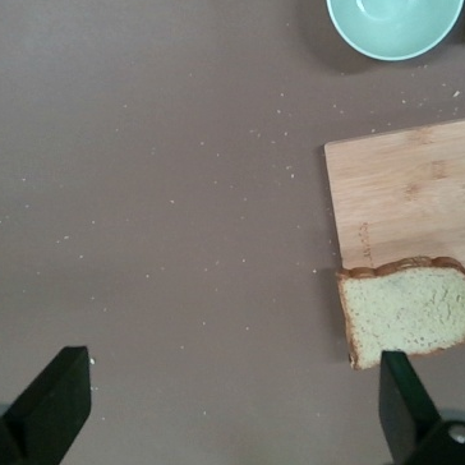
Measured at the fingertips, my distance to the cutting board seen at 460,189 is 15.8 inches.
